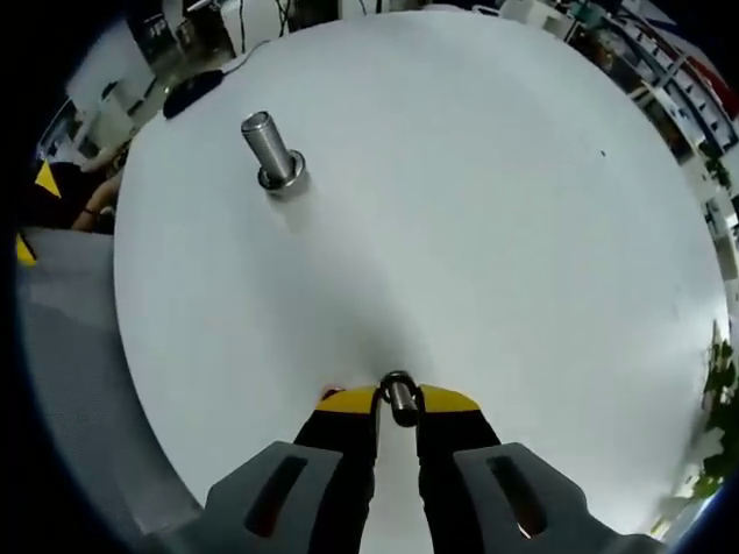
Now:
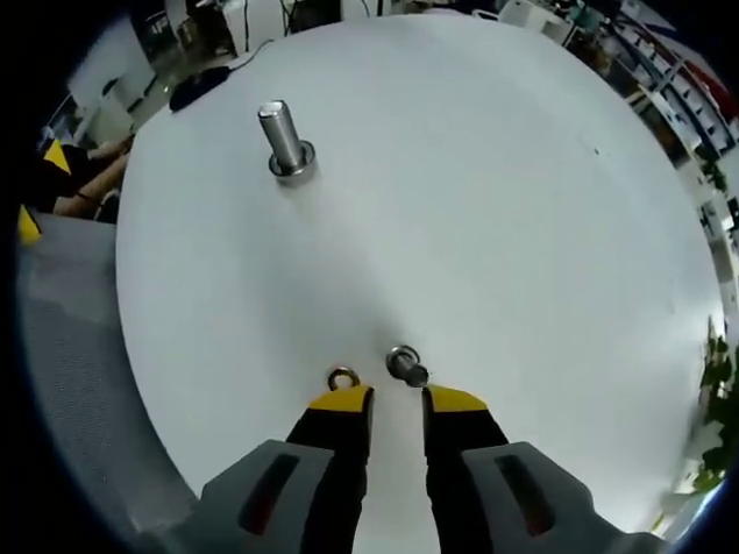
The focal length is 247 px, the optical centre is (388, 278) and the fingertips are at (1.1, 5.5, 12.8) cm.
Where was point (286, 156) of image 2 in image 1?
[275, 169]
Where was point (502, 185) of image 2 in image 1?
[505, 190]
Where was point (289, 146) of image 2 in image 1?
[277, 158]
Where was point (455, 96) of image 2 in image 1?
[456, 94]
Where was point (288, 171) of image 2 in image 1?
[278, 184]
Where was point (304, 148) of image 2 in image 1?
[294, 158]
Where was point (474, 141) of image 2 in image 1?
[476, 143]
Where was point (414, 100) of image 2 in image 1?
[413, 100]
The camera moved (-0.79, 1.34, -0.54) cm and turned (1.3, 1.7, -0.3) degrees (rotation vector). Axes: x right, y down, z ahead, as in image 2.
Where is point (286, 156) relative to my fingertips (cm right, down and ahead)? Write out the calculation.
In image 1: (275, 169)
Lens distortion: significant, but it mostly cancels in the depth
Without the rotation = (275, 169) rotated by (-1.3, -1.7, 0.3) degrees = (268, 174)
Disparity in x = 268 - 286 = -18 px
Pixels from centre = 268 - 388 = -120 px
Depth = (focal length × move right - pixels from centre × move ahead) / disparity = (247 × (-0.79) - (-120) × (-0.54)) / (-18) = (-195.13 - 64.8) / (-18) = -259.93 / (-18) = 14.4 cm
Right of the camera ≈ -7.0 cm
Down from the camera ≈ -8.4 cm
From the fingertips = (right, down, depth) - fingertips = (-7.0, -8.4, 14.4) - (1.1, 5.5, 12.8) = (-8.1, -13.9, 1.6) cm
Would closing now pinch that exact spot? no
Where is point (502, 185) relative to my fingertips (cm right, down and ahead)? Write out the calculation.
In image 1: (505, 190)
Lens distortion: too large to triangulate
Depth ≈ 17.5 cm
Right of the camera ≈ 9.2 cm
Down from the camera ≈ -7.6 cm
From the fingertips = (right, down, depth) - fingertips = (9.2, -7.6, 17.5) - (1.1, 5.5, 12.8) = (8.1, -13.1, 4.7) cm
Would closing now pinch that exact spot? no
